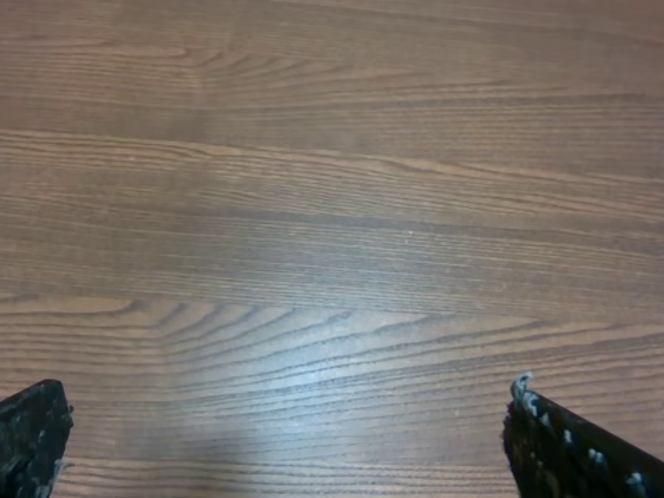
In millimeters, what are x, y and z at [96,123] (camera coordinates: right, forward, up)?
(-231, 420, 123)

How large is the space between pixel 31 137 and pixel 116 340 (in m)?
0.22

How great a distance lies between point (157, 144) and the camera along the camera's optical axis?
42.2 cm

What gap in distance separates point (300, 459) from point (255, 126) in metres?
0.31

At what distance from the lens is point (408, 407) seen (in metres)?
0.37

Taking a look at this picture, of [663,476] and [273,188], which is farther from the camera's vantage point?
[273,188]

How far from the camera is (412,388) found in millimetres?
376

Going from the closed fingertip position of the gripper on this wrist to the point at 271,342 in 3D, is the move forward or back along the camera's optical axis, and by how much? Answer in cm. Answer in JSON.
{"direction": "forward", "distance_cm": 27.4}

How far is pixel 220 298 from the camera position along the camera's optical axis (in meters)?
0.38

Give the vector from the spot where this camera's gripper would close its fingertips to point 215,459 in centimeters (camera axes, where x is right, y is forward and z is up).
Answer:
(-7.8, 23.3, -12.4)

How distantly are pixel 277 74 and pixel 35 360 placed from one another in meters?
0.36

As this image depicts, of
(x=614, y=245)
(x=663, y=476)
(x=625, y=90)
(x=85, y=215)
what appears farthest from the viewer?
(x=625, y=90)

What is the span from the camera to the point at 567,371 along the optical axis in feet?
1.33

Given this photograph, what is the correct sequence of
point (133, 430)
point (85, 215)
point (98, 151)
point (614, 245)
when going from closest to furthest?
point (133, 430) → point (85, 215) → point (98, 151) → point (614, 245)

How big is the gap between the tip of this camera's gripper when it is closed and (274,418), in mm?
273

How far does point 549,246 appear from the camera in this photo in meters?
0.46

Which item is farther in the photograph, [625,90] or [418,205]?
[625,90]

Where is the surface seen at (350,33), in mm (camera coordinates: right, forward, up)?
(21, 526, 251)

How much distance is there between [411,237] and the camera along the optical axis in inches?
16.99

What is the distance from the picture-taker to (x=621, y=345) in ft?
1.40

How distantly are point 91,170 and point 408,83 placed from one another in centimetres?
34.5

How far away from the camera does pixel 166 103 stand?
443mm

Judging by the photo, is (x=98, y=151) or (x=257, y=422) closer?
(x=257, y=422)

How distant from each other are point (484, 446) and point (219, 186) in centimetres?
31.8

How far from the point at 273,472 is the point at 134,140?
0.32 meters

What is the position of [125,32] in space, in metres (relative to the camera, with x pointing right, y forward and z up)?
(-0.226, 0.471, 0.237)

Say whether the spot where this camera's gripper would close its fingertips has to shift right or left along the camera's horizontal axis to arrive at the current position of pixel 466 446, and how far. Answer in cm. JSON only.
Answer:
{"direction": "right", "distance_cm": 11.6}
